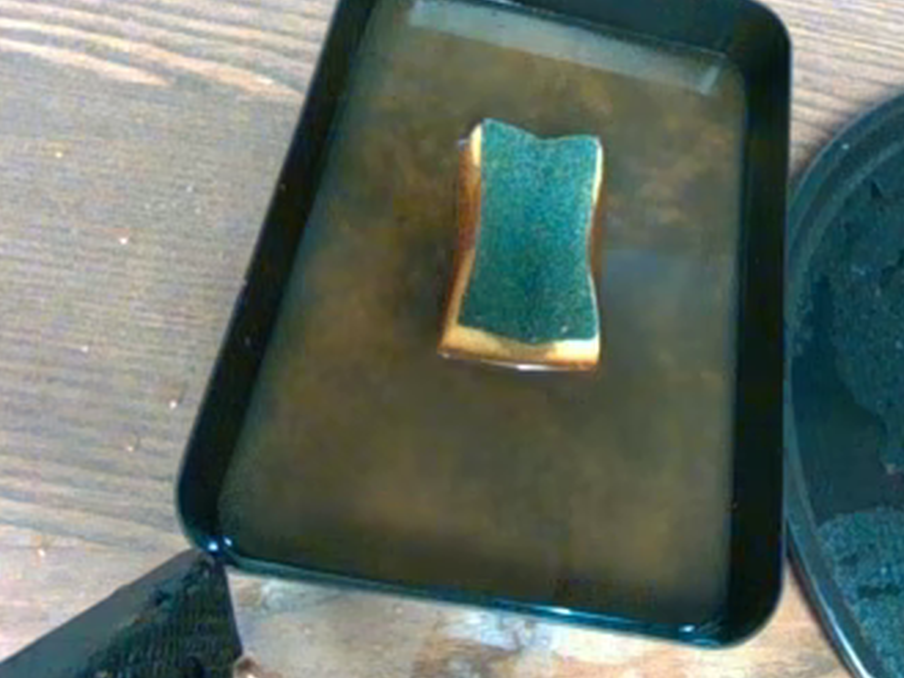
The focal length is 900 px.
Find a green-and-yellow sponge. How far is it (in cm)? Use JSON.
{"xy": [534, 245], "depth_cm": 32.5}
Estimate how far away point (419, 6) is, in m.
0.40
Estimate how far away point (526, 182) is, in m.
0.34
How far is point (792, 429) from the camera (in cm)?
34.5
